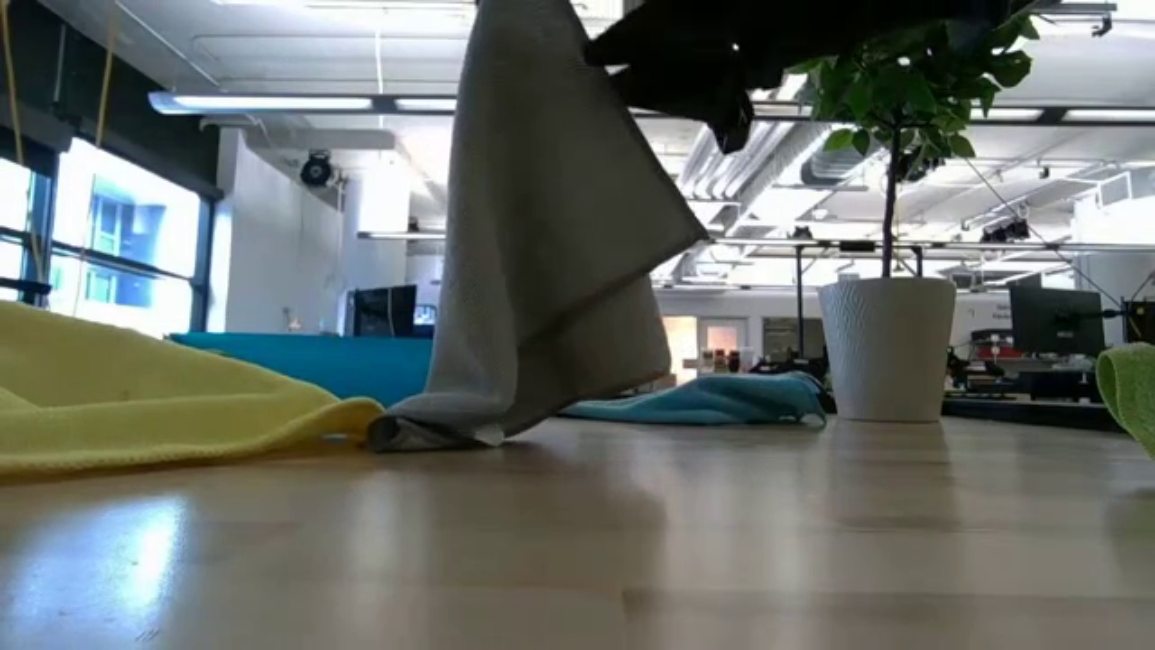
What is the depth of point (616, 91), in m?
0.343
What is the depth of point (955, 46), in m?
0.329
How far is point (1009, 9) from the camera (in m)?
0.337
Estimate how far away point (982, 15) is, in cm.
30.3
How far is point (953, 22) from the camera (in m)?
0.325
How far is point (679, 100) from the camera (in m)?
0.341
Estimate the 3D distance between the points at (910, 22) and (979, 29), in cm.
3.4
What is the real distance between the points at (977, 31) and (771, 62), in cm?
10.8
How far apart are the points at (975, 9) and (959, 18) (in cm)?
1.4
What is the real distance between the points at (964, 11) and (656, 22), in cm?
16.8
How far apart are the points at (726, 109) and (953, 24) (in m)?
0.130
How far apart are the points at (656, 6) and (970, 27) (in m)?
0.170
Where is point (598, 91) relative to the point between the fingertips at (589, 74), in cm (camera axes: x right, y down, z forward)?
0.6, 0.4, 1.3
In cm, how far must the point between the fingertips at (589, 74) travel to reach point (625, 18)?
3.6
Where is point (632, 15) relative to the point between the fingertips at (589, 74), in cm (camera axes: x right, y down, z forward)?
2.2, -2.0, -2.6
